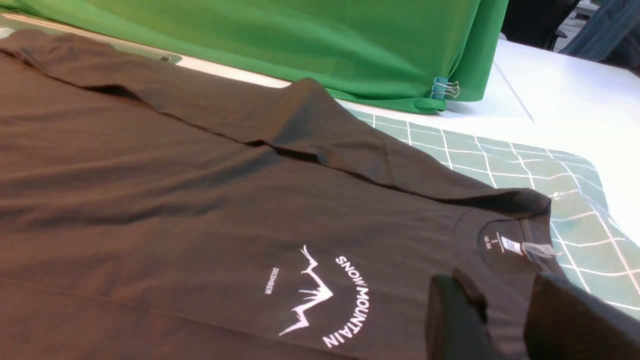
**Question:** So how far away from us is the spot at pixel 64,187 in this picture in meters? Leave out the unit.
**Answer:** 0.355

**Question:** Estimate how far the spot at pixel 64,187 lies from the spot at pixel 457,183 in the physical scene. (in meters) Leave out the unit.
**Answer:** 0.353

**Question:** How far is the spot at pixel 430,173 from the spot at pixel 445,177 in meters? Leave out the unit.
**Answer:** 0.015

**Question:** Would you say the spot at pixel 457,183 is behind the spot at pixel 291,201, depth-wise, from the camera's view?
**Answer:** yes

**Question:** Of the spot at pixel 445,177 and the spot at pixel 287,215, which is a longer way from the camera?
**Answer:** spot at pixel 445,177

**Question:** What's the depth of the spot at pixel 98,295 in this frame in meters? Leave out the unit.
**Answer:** 0.280

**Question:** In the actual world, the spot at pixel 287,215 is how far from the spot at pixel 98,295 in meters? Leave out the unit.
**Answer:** 0.148

